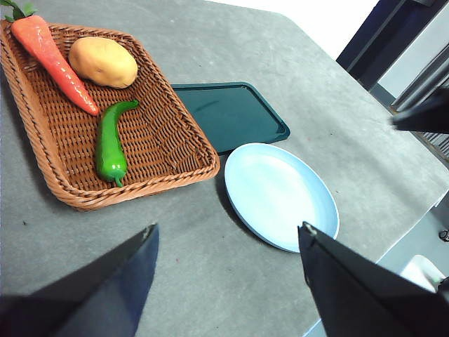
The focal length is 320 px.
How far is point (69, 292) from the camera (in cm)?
7.9
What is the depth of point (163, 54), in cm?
62.6
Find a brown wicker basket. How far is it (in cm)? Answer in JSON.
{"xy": [42, 151], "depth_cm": 30.1}
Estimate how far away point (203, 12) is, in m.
0.840
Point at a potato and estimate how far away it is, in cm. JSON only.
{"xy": [103, 62], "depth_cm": 43.1}
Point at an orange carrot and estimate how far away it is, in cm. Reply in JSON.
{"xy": [56, 60], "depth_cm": 39.4}
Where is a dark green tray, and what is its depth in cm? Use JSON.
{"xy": [228, 112], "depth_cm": 59.4}
